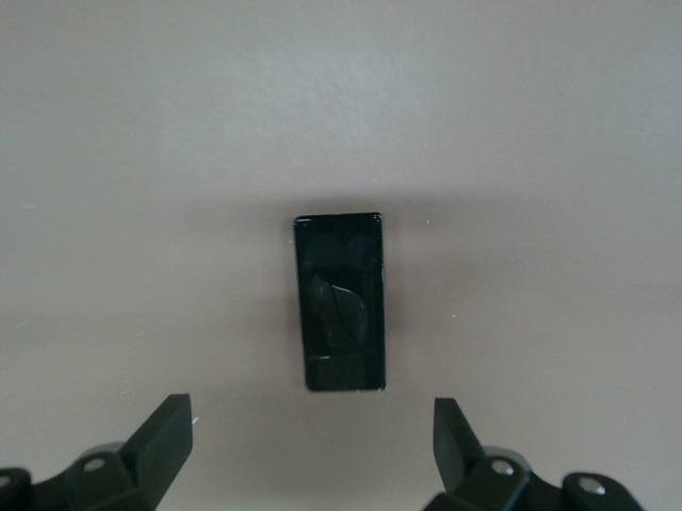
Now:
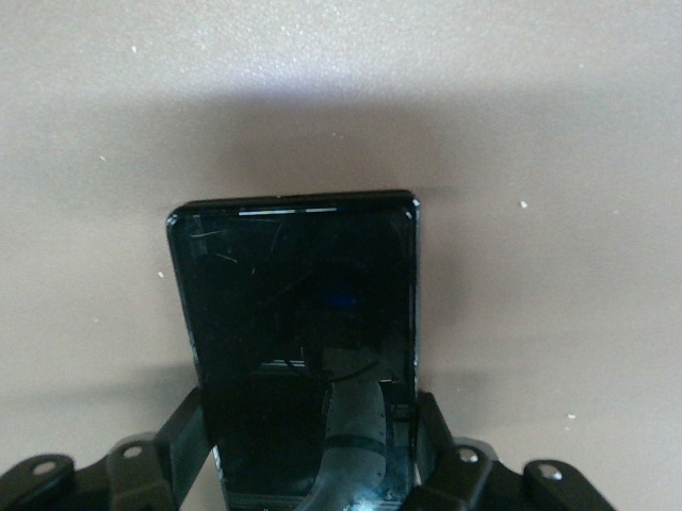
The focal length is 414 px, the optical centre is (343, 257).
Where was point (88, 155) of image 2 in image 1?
[274, 195]
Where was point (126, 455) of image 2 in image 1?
on the gripper
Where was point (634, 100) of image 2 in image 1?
[462, 186]
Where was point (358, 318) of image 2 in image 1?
[365, 257]
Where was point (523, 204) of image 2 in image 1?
[427, 220]
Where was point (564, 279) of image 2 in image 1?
[444, 250]
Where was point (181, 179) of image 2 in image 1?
[305, 204]
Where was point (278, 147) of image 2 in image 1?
[340, 195]
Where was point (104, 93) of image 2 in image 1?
[284, 174]
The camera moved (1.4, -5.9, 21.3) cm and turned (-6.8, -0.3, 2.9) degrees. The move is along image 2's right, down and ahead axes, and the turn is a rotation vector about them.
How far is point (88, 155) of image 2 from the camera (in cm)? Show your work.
Match in image 1: (274, 195)
Lens distortion: small
Corrected for the turn = (274, 195) rotated by (6.8, 0.3, -2.9) degrees = (270, 147)
Parallax in x = 270 − 88 = 182 px
Pixels from centre = 270 − 343 = -73 px
Depth = (focal length × move right − pixels from centre × move ahead) / parallax = (414 × 1.4 − (-73) × 21.3) / 182 = (579.6 − (-1554.9)) / 182 = 2134.5 / 182 = 11.7 cm
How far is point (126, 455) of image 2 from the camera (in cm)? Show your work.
Match in image 1: it moves with the camera, so can't triangulate
Depth by eye ≈ 10.9 cm
